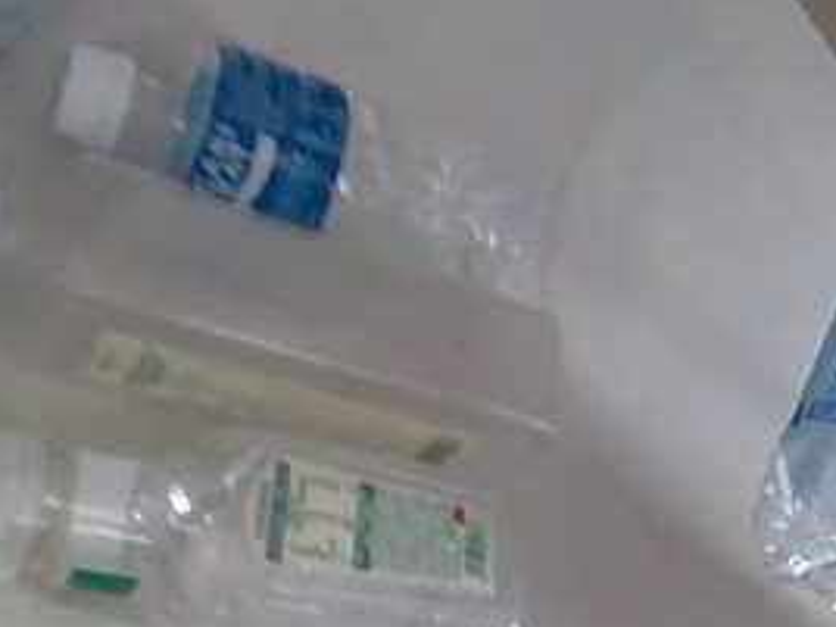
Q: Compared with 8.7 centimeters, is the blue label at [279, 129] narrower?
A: yes
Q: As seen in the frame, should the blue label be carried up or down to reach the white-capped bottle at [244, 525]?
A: down
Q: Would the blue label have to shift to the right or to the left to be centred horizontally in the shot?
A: right
